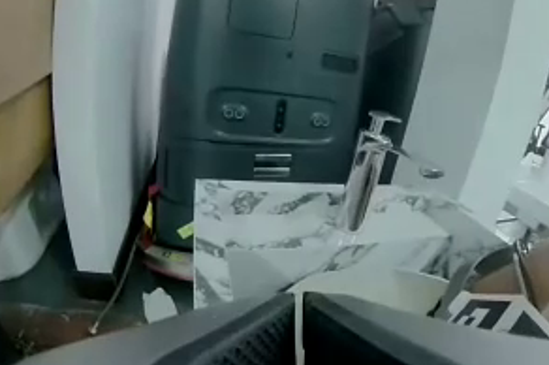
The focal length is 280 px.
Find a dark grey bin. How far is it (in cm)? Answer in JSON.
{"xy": [271, 55], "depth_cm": 68.4}
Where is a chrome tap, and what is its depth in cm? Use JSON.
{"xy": [371, 166], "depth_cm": 38.9}
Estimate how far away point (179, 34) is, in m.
0.65
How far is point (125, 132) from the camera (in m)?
0.78
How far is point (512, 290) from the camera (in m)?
0.18
